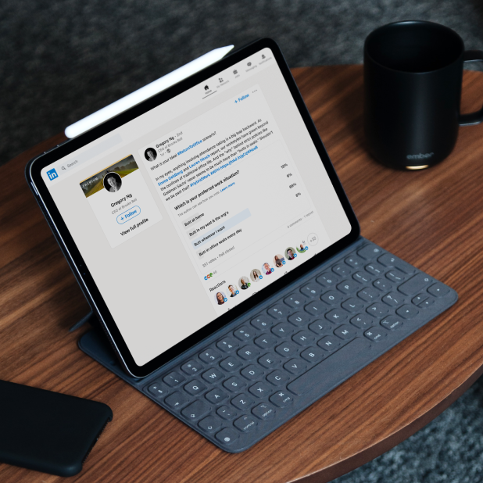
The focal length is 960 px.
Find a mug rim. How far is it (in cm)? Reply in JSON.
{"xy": [413, 23], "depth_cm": 84.9}
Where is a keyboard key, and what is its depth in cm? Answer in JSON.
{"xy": [334, 368], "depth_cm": 69.3}
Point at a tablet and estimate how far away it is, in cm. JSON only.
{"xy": [194, 205], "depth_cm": 72.5}
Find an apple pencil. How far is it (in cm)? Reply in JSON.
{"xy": [145, 92], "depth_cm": 70.4}
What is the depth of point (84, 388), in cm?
71.2
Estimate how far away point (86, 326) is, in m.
0.759
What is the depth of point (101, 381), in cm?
71.5
